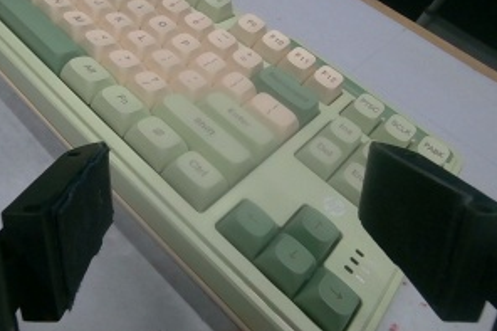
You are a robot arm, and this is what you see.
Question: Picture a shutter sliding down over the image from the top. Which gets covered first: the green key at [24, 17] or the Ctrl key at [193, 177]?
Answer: The green key

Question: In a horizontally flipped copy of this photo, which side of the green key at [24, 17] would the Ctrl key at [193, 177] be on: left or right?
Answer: Left

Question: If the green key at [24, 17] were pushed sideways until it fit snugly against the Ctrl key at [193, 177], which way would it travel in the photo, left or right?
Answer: Right

